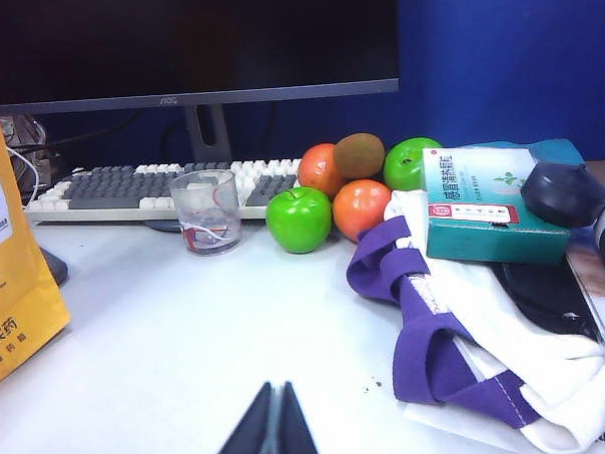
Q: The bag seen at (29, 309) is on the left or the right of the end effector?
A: left
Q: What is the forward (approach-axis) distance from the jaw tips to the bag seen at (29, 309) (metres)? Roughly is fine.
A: 0.24
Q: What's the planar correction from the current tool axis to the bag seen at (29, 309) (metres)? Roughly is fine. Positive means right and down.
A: -0.26, 0.21
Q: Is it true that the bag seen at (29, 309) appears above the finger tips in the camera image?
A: yes
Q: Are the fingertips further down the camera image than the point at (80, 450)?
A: no
